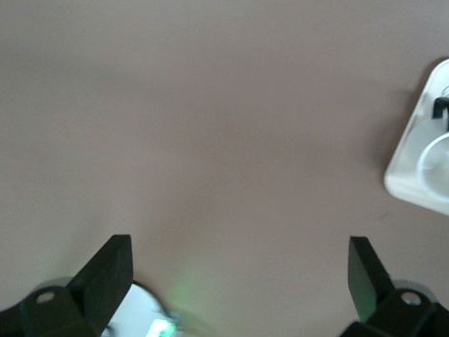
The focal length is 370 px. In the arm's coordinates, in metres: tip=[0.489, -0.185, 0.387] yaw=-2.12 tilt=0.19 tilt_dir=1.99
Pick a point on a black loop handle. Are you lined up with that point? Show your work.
Black loop handle: at (442, 103)
Where the gripper would land: (284, 95)
Offset right in the image ≈ 0.210 m
Offset up in the image ≈ -0.002 m
Image right, in the arm's axes = (cos(yaw), sin(yaw)) = (cos(-2.12), sin(-2.12)) = (-0.522, -0.853)
Image up, in the arm's axes = (-sin(yaw), cos(yaw)) = (0.853, -0.522)
Move = offset right * image right + offset up * image up = 0.210 * (-0.522, -0.853) + (-0.002) * (0.853, -0.522) = (-0.111, -0.178) m
Goal = tip + move = (0.489, -0.185) + (-0.111, -0.178) = (0.378, -0.363) m
Length of the move = sqrt((-0.111)^2 + (-0.178)^2) = 0.210 m
Lined up (within 0.02 m)? 0.210 >= 0.02, so no
